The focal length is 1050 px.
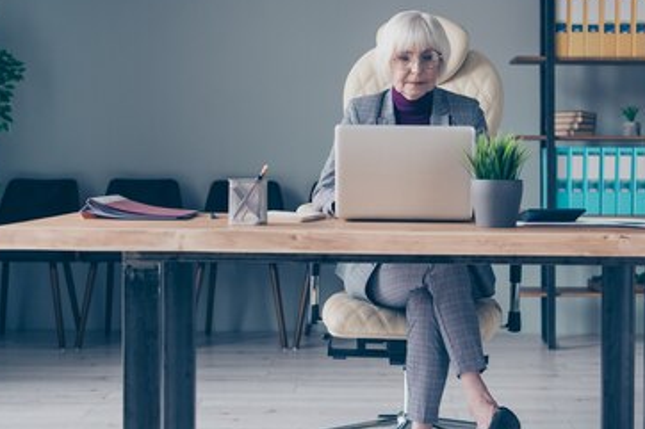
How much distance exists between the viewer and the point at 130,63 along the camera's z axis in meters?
5.36

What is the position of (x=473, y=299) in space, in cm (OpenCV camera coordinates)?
(37, 21, 256)

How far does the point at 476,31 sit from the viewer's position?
17.4 ft

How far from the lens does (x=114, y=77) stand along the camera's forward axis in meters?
5.36

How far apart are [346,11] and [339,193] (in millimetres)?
3374

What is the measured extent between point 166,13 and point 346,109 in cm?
257

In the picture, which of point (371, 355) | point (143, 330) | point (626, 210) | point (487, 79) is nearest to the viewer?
point (143, 330)

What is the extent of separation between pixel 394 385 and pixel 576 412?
2.52ft

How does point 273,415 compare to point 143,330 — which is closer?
point 143,330

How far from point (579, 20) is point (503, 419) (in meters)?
2.93

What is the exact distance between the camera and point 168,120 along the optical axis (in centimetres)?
536

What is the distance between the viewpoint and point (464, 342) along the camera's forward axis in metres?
2.42

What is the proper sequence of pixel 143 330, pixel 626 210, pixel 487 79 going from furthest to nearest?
1. pixel 626 210
2. pixel 487 79
3. pixel 143 330

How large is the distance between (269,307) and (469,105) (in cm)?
251

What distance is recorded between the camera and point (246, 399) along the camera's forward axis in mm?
3703

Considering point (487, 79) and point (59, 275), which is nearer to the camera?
point (487, 79)

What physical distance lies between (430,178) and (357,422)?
4.24ft

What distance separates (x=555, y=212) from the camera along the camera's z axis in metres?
2.12

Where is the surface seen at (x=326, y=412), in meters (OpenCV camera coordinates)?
(0.02, 0.66, 3.51)

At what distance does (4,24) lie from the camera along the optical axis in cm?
534

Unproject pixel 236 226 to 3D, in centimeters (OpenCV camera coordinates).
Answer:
(-16, 2, 196)

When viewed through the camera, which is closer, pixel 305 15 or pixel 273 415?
pixel 273 415

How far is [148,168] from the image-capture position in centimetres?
535
